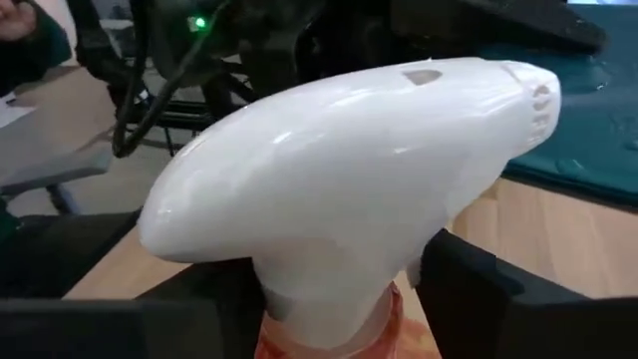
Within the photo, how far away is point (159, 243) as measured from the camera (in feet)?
0.21

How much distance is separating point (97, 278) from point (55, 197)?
1.656 ft

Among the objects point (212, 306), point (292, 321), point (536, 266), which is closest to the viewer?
point (212, 306)

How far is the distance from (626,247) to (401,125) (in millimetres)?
383

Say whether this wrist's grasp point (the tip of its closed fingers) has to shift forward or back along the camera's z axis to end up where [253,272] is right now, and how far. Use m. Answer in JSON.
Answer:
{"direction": "back", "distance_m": 0.030}

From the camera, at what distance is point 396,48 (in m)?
0.15

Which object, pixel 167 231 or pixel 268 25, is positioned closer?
pixel 167 231

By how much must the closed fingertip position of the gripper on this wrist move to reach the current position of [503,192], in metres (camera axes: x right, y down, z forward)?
(0.211, -0.003, 0.274)

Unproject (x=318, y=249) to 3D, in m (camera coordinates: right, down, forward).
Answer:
(0.000, 0.015, 0.071)

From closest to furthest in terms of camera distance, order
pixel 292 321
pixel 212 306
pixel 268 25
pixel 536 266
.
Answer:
pixel 212 306 → pixel 292 321 → pixel 268 25 → pixel 536 266

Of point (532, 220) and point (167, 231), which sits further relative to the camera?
point (532, 220)

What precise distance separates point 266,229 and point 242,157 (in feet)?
0.05

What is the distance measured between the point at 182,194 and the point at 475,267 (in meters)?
0.06

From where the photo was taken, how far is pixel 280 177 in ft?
0.20

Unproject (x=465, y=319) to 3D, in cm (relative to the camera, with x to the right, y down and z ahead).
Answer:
(3.3, 3.1, 7.2)

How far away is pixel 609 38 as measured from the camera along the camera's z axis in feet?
0.35

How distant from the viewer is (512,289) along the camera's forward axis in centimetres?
6.1

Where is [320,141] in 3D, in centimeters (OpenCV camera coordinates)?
(0.1, -0.7, 6.2)

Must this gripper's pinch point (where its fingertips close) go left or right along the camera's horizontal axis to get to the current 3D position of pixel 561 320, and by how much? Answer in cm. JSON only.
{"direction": "right", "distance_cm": 2.5}

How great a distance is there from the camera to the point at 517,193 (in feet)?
1.25

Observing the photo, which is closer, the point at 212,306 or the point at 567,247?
the point at 212,306

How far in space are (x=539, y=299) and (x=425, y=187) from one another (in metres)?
0.03

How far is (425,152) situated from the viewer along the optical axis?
64 mm

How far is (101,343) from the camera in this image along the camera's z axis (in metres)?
0.04

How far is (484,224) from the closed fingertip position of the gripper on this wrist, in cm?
29.9

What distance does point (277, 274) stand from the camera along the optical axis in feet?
0.25

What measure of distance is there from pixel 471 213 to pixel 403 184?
341 millimetres
